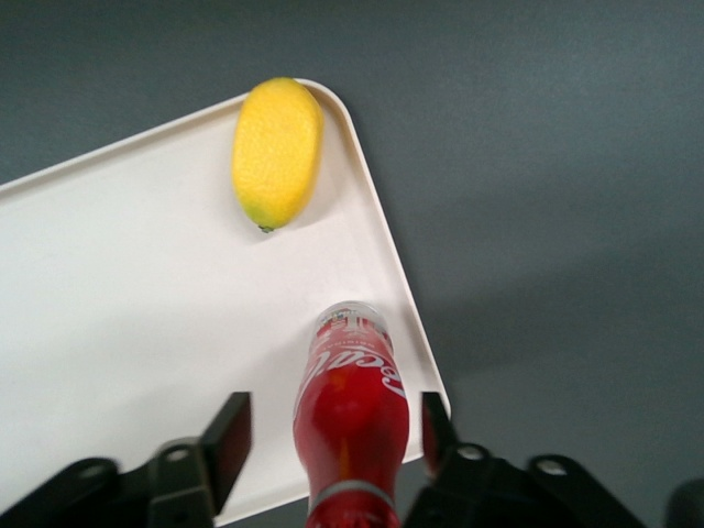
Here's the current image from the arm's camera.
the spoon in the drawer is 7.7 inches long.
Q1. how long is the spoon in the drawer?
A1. the spoon in the drawer is 7.7 inches long.

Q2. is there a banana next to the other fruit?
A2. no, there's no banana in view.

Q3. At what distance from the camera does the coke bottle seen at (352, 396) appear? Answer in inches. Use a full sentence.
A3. Along the camera's viewing axis, the coke bottle seen at (352, 396) is 6.2 inches out.

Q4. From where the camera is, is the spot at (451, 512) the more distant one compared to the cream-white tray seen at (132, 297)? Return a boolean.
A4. False

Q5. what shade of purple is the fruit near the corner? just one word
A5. yellow

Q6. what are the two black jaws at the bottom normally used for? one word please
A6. gripping

